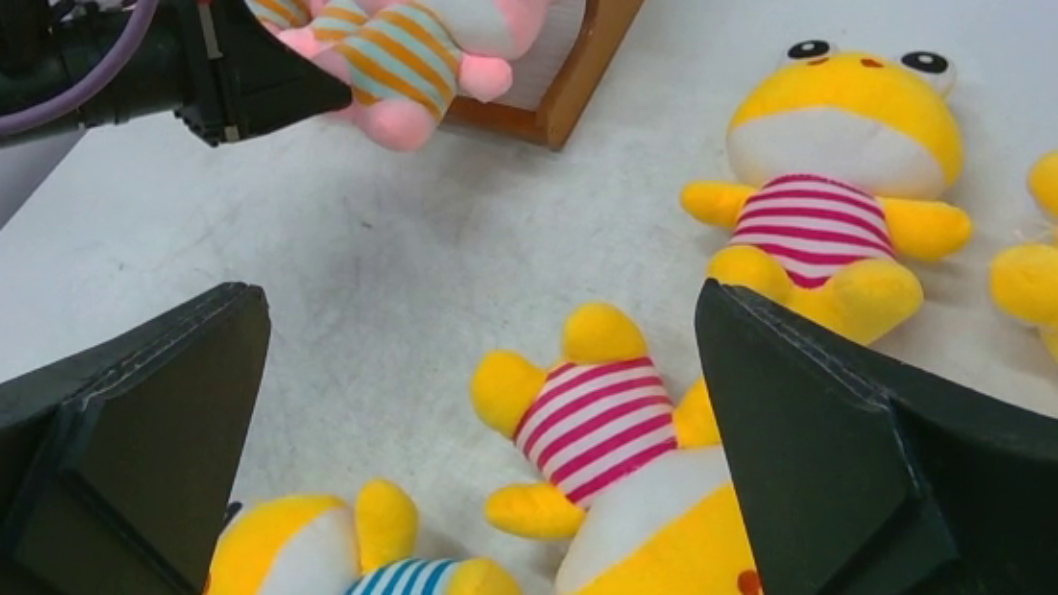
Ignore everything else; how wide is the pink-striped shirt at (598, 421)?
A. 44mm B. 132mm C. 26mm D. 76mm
D
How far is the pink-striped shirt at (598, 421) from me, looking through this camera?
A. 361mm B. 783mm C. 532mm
A
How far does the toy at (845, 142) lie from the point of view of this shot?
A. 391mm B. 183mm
A
